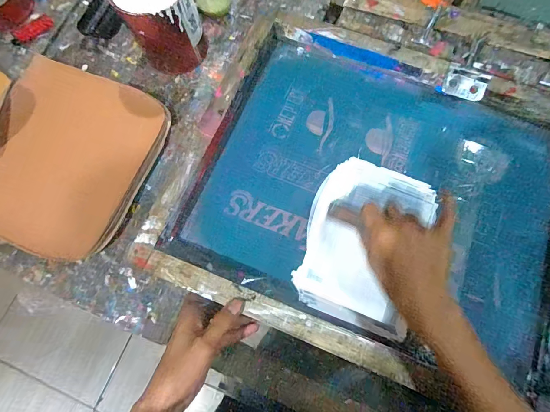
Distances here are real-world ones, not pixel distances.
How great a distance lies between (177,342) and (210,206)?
0.19 m

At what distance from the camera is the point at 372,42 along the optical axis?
20.40 inches

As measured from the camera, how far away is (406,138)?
51.2 cm

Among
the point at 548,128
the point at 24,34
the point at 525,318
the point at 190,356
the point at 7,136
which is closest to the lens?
the point at 190,356

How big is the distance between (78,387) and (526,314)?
3.712ft

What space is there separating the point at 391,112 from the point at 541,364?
0.39m

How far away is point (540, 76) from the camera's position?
0.48 metres

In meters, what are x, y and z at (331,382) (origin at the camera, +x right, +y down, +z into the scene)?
(0.076, 0.230, 0.453)

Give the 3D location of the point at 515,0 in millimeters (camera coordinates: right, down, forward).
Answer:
(488, -417, 636)

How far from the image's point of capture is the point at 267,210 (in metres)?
0.49

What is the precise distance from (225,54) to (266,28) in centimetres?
9.3

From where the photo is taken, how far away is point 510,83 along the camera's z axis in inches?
18.82

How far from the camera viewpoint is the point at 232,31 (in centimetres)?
59.2

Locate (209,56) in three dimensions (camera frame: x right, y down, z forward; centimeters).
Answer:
(-11.3, -26.3, 58.2)

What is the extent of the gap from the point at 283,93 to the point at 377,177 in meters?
0.21

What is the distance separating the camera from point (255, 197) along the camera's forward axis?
498 millimetres

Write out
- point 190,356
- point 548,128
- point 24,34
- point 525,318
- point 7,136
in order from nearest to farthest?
point 190,356 → point 525,318 → point 548,128 → point 7,136 → point 24,34

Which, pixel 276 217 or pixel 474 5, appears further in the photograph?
pixel 474 5

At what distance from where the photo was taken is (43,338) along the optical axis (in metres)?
1.09

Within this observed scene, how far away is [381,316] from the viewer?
434 millimetres

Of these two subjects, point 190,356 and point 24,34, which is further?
point 24,34

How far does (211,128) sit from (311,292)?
0.27m

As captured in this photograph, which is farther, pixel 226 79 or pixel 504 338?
pixel 226 79
